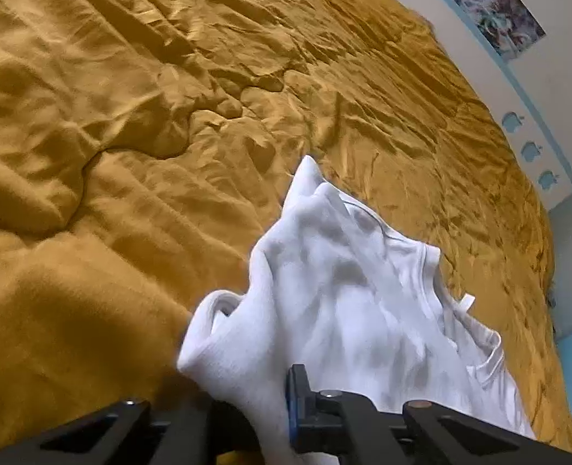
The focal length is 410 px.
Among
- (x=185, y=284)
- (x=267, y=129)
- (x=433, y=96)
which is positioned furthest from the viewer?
(x=433, y=96)

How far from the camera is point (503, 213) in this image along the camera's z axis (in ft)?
4.468

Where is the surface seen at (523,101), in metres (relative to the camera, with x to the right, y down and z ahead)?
(1.067, -0.627, 1.563)

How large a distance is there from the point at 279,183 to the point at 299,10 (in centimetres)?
67.6

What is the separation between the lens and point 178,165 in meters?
0.213

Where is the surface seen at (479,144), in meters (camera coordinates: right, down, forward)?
(0.713, -0.345, 1.383)

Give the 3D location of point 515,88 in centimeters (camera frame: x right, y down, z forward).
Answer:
(101.9, -67.7, 155.5)

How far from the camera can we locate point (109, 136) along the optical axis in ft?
0.579

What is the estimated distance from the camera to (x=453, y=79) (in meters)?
1.378

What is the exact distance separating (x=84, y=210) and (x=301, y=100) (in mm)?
348

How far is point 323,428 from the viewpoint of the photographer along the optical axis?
0.093 metres

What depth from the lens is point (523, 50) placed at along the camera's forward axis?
1.489 metres

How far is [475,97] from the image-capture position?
1403 millimetres

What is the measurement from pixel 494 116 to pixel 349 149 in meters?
1.476

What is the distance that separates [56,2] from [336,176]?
30.4 centimetres

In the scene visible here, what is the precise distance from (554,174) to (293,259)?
192.0 centimetres

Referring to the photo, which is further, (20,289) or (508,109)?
(508,109)

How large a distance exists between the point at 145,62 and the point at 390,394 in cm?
26.0

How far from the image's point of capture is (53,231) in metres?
0.120

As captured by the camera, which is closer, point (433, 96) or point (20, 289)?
point (20, 289)

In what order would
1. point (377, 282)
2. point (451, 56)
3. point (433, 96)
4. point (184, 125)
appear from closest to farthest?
point (184, 125), point (377, 282), point (433, 96), point (451, 56)

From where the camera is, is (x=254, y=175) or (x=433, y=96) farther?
(x=433, y=96)

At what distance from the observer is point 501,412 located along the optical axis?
0.379 metres
